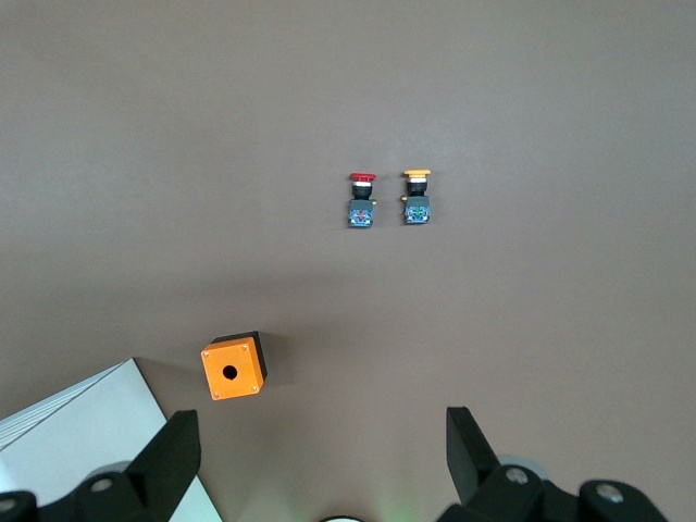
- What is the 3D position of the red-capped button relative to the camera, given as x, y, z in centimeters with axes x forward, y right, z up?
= (60.4, 1.3, 12.3)
